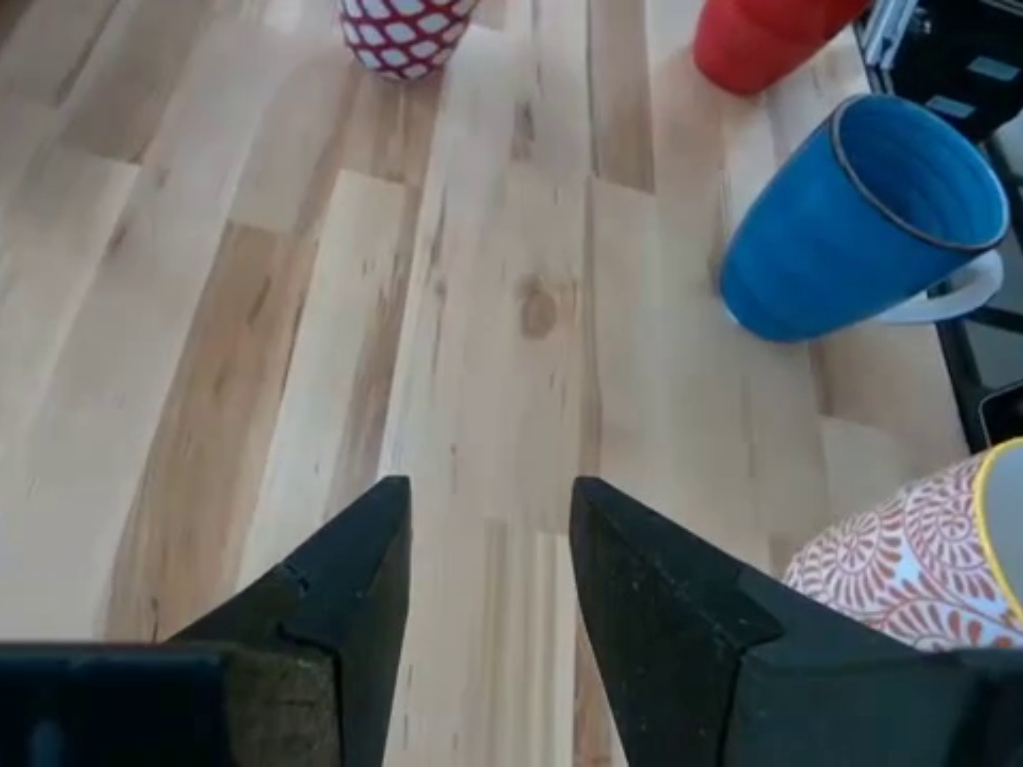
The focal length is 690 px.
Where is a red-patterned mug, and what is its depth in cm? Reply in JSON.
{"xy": [970, 565], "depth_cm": 21.1}
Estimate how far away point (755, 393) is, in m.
0.351
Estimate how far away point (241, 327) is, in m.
0.296
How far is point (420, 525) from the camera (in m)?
0.277
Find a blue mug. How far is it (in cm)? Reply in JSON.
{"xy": [881, 211], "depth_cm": 27.5}
